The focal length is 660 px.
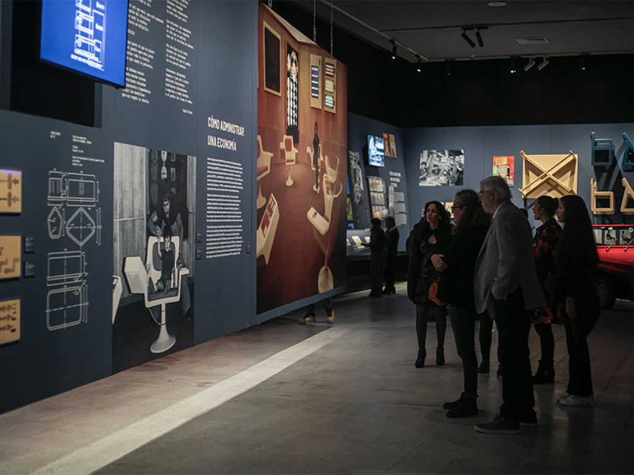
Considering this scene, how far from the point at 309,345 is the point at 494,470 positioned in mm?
4113

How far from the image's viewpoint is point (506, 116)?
637 inches

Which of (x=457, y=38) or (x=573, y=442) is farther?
(x=457, y=38)

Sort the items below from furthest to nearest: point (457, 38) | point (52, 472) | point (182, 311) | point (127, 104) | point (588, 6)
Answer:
point (457, 38), point (588, 6), point (182, 311), point (127, 104), point (52, 472)

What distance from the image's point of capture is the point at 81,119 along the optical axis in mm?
3836

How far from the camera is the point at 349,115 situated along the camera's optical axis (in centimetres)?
1365

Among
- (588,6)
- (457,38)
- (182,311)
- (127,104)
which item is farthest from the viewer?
(457,38)

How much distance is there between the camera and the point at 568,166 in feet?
50.9

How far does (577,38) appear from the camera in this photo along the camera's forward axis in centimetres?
1364

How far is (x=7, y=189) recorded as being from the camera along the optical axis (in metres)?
3.33

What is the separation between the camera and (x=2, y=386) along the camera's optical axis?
339 cm

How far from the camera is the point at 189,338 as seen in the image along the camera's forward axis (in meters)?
5.22

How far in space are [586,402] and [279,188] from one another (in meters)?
3.70

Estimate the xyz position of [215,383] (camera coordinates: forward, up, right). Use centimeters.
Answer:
(566, -126, -87)

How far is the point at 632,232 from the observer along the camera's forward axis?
14.1 meters

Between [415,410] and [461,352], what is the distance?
56 centimetres

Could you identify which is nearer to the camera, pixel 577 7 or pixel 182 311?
pixel 182 311

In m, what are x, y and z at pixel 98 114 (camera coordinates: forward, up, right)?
(3.99, 0.75, -1.32)

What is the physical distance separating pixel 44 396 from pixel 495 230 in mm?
2880

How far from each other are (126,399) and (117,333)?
1.04 meters

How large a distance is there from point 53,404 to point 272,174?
3.11 metres

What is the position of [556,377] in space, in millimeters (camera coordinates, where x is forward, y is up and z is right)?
(5953, -1266, 2166)
